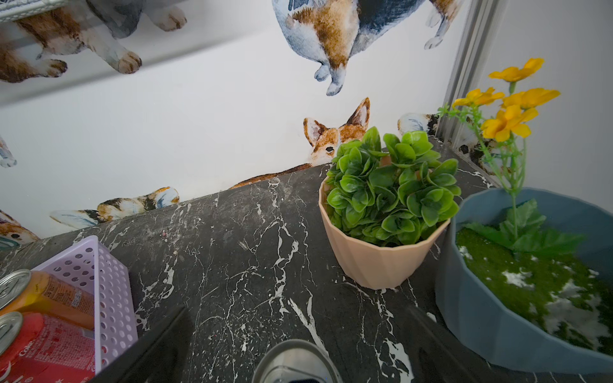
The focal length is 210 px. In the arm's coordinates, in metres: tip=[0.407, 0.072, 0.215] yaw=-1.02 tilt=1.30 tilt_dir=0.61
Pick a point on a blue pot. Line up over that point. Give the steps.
Blue pot: at (511, 343)
Spot straight below the gripper: (316, 354)
Gap right in the image ≈ 0.142 m
Gap up in the image ≈ 0.014 m
Image right, in the arm's axes = (cos(yaw), sin(yaw)) = (cos(-1.02), sin(-1.02)) = (0.523, -0.852)
Image up, in the arm's axes = (-sin(yaw), cos(yaw)) = (0.852, 0.523)
Move = gap right × image right + gap up × image up = 0.142 × (0.523, -0.852) + 0.014 × (0.852, 0.523) = (0.086, -0.114) m
Target = tip + move = (0.407, 0.072) + (0.086, -0.114) = (0.493, -0.042) m
Length of the move = √(0.086² + (-0.114)²) = 0.143 m
Lined up already (within 0.02 m)? 0.143 ≥ 0.02, so no
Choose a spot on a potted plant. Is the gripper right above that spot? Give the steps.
Potted plant: at (388, 206)
Spot straight below the gripper: (316, 354)
Gap right in the image ≈ 0.076 m
Gap up in the image ≈ 0.111 m
Image right, in the arm's axes = (cos(yaw), sin(yaw)) = (cos(-1.02), sin(-1.02)) = (0.523, -0.852)
Image up, in the arm's axes = (-sin(yaw), cos(yaw)) = (0.852, 0.523)
Move = gap right × image right + gap up × image up = 0.076 × (0.523, -0.852) + 0.111 × (0.852, 0.523) = (0.134, -0.007) m
Target = tip + move = (0.407, 0.072) + (0.134, -0.007) = (0.541, 0.065) m
Length of the move = √(0.134² + (-0.007)²) = 0.134 m
Lined up (within 0.02 m)? 0.134 ≥ 0.02, so no
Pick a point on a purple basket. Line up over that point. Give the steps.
Purple basket: at (86, 266)
Spot straight below the gripper: (316, 354)
Gap right in the image ≈ -0.390 m
Gap up in the image ≈ 0.147 m
Image right, in the arm's axes = (cos(yaw), sin(yaw)) = (cos(-1.02), sin(-1.02)) = (0.523, -0.852)
Image up, in the arm's axes = (-sin(yaw), cos(yaw)) = (0.852, 0.523)
Move = gap right × image right + gap up × image up = -0.390 × (0.523, -0.852) + 0.147 × (0.852, 0.523) = (-0.079, 0.409) m
Target = tip + move = (0.407, 0.072) + (-0.079, 0.409) = (0.328, 0.481) m
Length of the move = √((-0.079)² + 0.409²) = 0.417 m
Lined up already (within 0.02 m)? 0.417 ≥ 0.02, so no
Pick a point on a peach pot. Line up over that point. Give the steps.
Peach pot: at (380, 267)
Spot straight below the gripper: (316, 354)
Gap right in the image ≈ 0.064 m
Gap up in the image ≈ 0.081 m
Image right, in the arm's axes = (cos(yaw), sin(yaw)) = (cos(-1.02), sin(-1.02)) = (0.523, -0.852)
Image up, in the arm's axes = (-sin(yaw), cos(yaw)) = (0.852, 0.523)
Move = gap right × image right + gap up × image up = 0.064 × (0.523, -0.852) + 0.081 × (0.852, 0.523) = (0.102, -0.012) m
Target = tip + move = (0.407, 0.072) + (0.102, -0.012) = (0.509, 0.060) m
Length of the move = √(0.102² + (-0.012)²) = 0.103 m
Lined up already (within 0.02 m)? 0.103 ≥ 0.02, so no
